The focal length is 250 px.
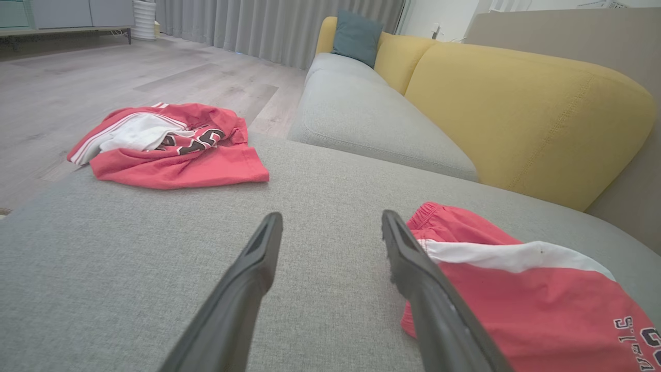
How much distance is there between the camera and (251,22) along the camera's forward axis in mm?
3165

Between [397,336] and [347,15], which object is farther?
[347,15]

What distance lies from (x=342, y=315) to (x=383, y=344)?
0.038 metres

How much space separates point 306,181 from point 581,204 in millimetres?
838

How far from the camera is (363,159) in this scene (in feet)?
1.565

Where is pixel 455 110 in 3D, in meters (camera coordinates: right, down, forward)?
(0.496, -0.341, 0.985)

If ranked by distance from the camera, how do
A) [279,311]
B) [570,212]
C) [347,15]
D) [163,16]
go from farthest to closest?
[163,16]
[347,15]
[570,212]
[279,311]

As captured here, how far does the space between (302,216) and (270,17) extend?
375.1 cm

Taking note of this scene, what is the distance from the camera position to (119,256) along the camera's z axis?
0.654 ft

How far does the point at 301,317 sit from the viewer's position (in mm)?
195

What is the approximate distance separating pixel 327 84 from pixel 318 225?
94.4cm

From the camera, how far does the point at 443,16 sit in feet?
6.492

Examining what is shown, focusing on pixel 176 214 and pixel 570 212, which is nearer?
pixel 176 214

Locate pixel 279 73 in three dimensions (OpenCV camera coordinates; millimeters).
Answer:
(-574, -1411, 2850)

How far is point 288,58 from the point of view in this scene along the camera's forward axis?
11.171ft

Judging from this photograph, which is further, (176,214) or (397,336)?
(176,214)

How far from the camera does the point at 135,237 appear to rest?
216 mm

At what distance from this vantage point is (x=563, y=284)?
224 millimetres

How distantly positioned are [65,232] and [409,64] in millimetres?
1805

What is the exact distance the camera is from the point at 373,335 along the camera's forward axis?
0.646 ft

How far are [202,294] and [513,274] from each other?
264mm

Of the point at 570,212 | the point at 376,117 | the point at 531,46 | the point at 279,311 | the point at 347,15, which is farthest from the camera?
the point at 347,15

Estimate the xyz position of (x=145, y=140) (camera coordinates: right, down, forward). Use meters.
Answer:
(-0.219, -0.067, 0.294)
